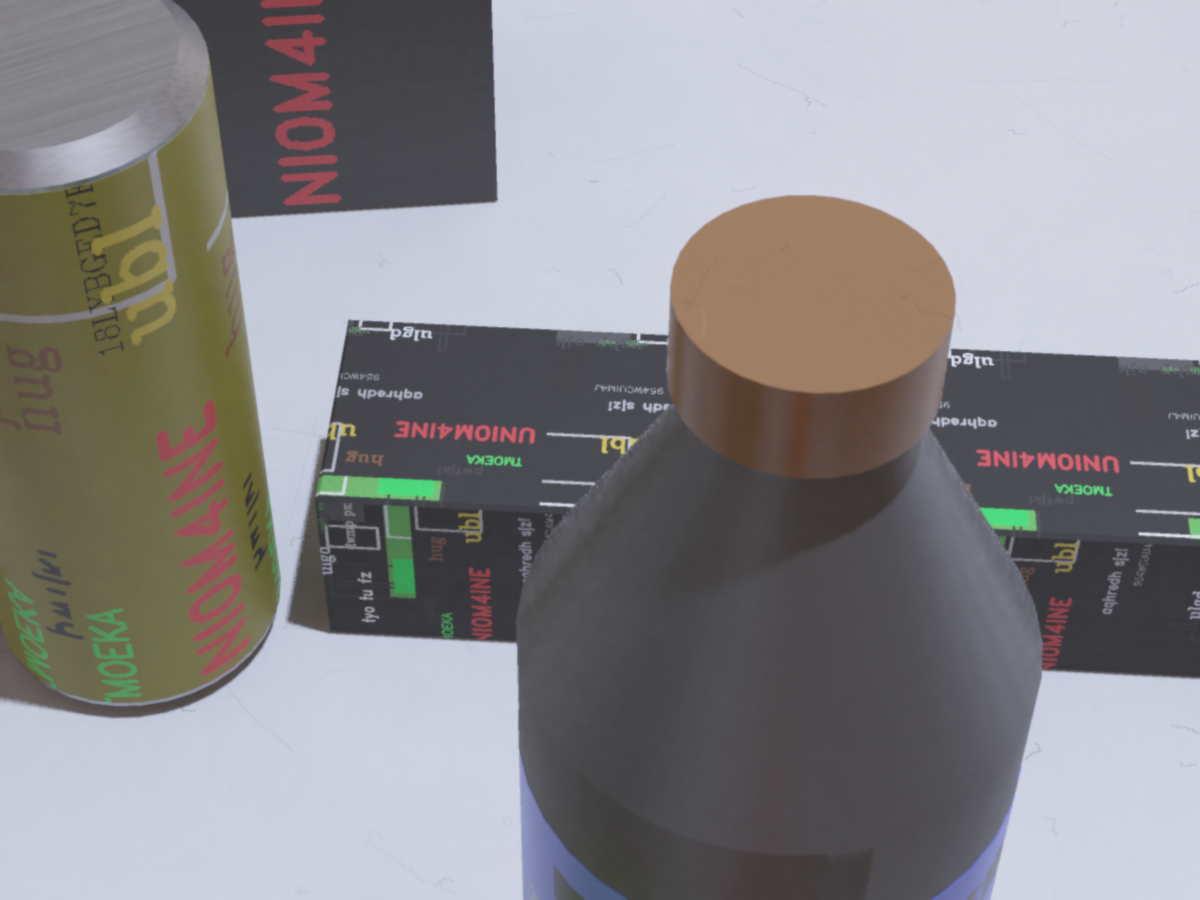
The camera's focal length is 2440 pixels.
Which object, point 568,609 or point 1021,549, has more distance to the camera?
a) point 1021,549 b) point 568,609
a) point 1021,549
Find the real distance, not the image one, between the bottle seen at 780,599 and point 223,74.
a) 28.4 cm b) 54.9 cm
a) 28.4 cm
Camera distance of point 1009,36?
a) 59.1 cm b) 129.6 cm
a) 59.1 cm
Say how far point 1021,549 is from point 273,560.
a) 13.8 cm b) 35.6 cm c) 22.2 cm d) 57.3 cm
a) 13.8 cm
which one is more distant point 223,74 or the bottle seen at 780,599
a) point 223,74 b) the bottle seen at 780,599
a) point 223,74
